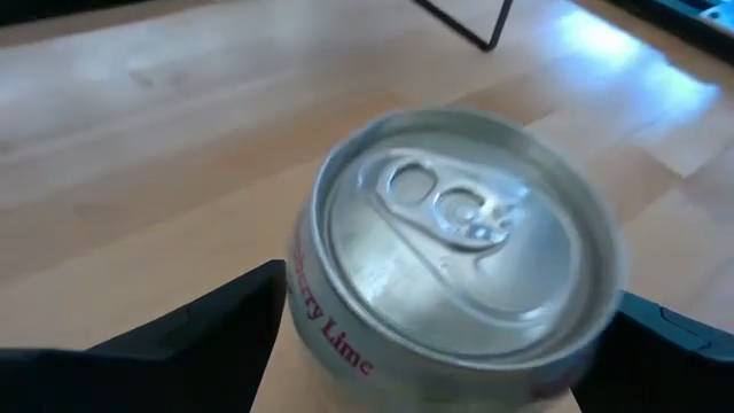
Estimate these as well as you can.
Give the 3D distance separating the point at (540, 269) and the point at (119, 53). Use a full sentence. Taking depth into account, the point at (540, 269) and the point at (119, 53) are 32.8 centimeters apart.
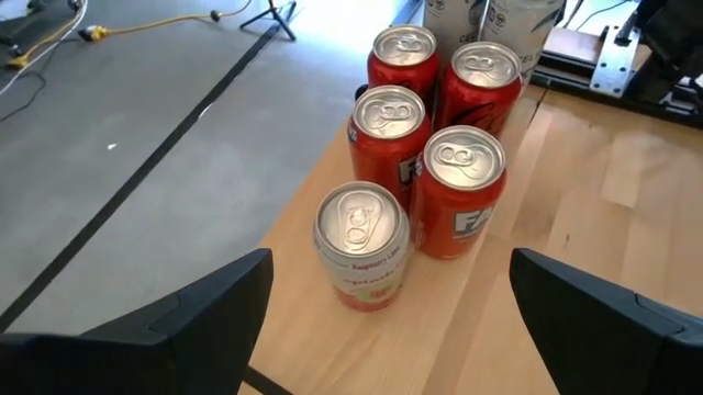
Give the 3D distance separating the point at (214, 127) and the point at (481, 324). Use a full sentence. Taking depth into account, the point at (214, 127) and the point at (481, 324) are 164.1 centimeters apart.
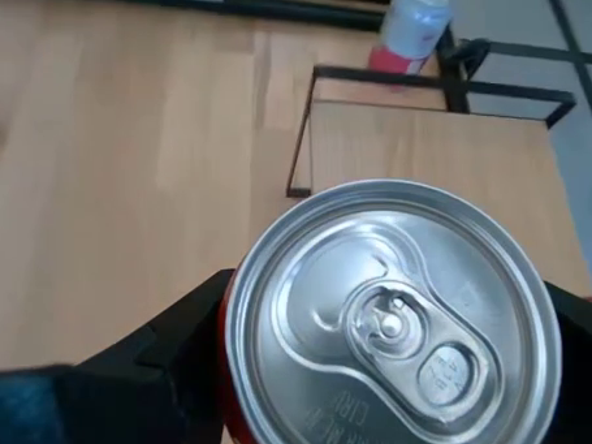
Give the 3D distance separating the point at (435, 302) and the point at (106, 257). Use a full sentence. Taking depth into account, the point at (435, 302) and the point at (106, 257) are 37.8 centimeters apart.
